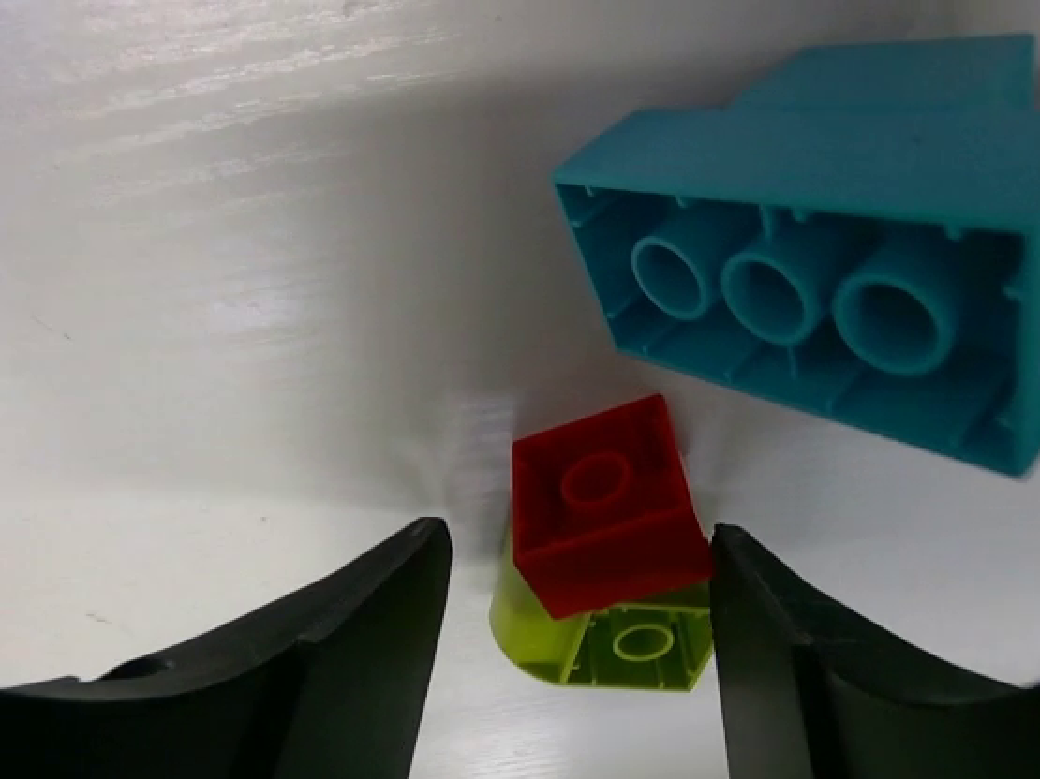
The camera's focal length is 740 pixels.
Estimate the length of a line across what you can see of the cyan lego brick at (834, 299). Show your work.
True span ≈ 3.5 cm
Edge pixels: (829, 416), (843, 113)
Apparent span = sqrt((843 - 829)^2 + (416 - 113)^2) = 303 px
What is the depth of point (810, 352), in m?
0.096
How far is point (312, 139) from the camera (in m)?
0.105
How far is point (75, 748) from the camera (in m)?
0.049
